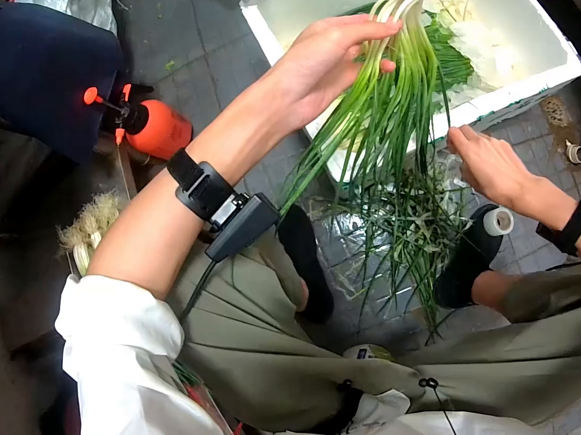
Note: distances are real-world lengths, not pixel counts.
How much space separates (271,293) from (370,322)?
454 mm

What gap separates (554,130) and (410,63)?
0.786 m

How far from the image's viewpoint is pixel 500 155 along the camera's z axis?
0.341 metres

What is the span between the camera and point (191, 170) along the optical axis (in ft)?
0.794

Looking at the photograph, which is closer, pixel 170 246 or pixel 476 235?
pixel 170 246

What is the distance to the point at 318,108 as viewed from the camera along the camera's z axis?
0.264 meters

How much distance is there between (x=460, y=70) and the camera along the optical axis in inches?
25.35

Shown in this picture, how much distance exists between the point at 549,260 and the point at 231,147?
82.0 cm

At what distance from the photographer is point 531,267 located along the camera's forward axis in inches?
27.89

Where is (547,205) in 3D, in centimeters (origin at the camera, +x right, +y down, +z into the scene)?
(28.3, -2.0, 27.8)

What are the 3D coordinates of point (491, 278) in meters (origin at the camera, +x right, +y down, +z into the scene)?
(0.381, 0.115, 0.526)

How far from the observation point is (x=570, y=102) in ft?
2.278

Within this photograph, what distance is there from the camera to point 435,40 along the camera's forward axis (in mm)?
660

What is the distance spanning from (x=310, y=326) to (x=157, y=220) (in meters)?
0.646

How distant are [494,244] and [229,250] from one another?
2.216 ft

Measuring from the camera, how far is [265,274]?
409 mm

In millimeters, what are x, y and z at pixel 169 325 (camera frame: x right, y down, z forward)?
(-110, 91, 261)

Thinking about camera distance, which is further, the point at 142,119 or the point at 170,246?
the point at 142,119

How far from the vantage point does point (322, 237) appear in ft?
2.623

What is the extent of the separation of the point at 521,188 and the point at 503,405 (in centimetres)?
30.6
